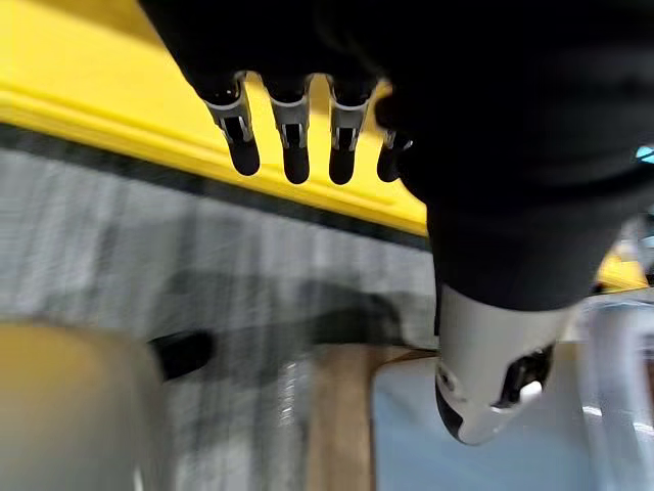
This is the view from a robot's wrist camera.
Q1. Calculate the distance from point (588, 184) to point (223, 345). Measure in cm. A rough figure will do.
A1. 51 cm

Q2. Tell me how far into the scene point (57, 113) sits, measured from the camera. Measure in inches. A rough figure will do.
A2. 12 in

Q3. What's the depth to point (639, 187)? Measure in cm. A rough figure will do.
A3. 6 cm

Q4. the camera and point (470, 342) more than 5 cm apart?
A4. yes

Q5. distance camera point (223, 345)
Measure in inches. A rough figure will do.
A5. 19 in

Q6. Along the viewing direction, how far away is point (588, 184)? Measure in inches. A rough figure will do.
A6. 2 in

